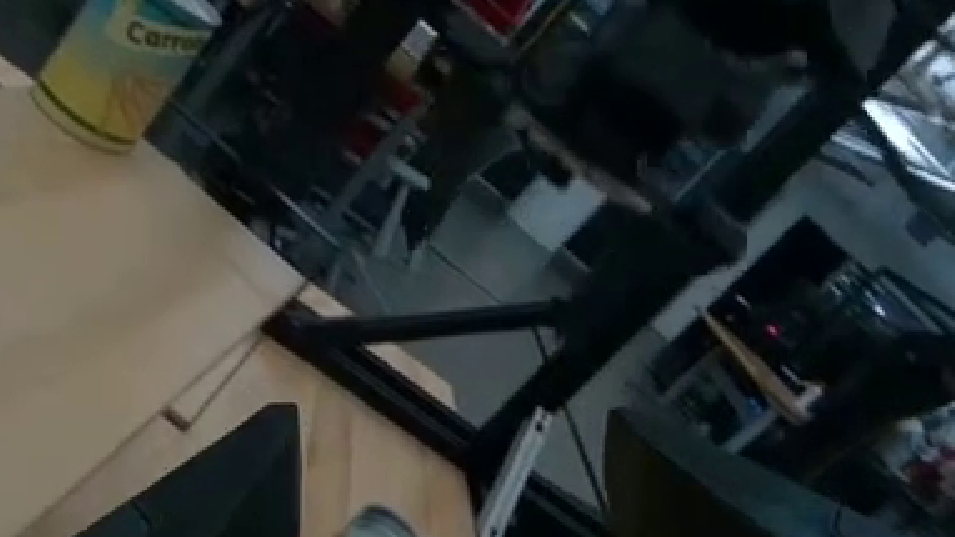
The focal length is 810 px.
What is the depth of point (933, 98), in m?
4.17
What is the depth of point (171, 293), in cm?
40.2
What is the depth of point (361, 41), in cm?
65.8
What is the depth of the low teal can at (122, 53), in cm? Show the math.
Actual size: about 6.2 cm
Edges: (76, 22), (173, 87)
Size in pixels = sqrt((173 - 76)^2 + (87 - 22)^2) = 117 px
Depth = focal length * actual size / size in pixels = 810 * 6.2 / 117 = 42.9 cm
